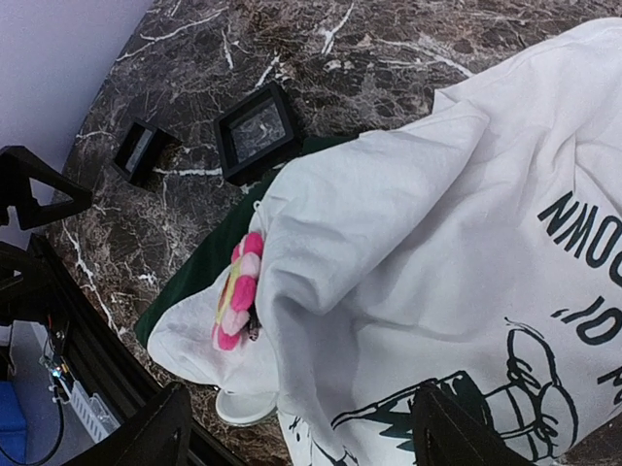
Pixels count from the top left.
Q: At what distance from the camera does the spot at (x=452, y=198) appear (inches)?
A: 6.2 in.
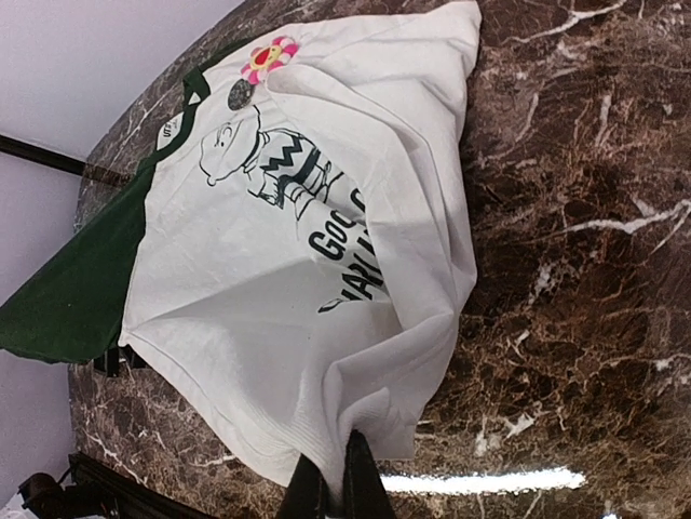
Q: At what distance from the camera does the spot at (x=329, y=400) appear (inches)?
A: 3.7 in.
